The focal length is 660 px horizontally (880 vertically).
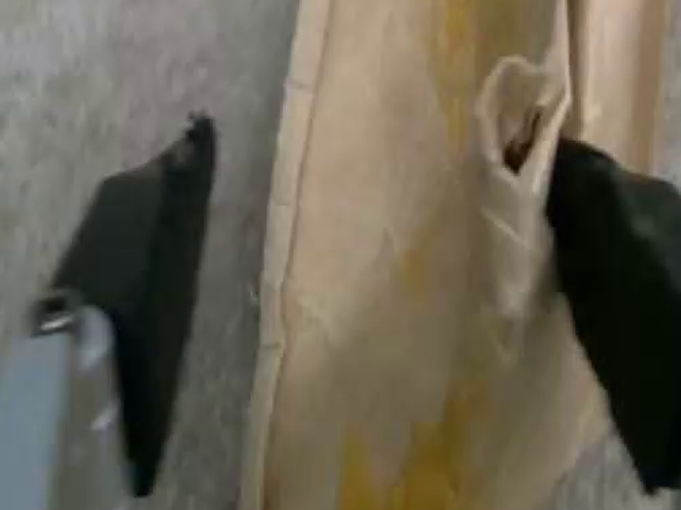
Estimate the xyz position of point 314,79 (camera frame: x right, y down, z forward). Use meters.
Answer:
(-0.005, -0.025, 0.125)

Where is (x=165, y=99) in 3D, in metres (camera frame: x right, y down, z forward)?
(-0.039, -0.026, 0.145)

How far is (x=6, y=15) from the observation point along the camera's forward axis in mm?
141

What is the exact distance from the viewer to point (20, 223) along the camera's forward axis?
131mm

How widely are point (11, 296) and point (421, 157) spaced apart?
83mm

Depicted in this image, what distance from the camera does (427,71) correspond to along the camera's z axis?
0.412ft

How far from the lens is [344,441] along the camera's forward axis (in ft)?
0.402

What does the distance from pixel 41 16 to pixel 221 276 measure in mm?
61

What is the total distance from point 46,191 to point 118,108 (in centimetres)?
2.0

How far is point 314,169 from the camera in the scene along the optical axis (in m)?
0.124

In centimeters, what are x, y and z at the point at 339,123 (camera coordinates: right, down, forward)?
(0.0, -1.9, 12.5)

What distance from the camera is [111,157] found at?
0.455 ft

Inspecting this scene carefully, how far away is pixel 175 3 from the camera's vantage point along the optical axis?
150mm

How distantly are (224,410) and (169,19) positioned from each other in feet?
0.224

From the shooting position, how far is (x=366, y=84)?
0.125 meters

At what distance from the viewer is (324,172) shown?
0.124 meters
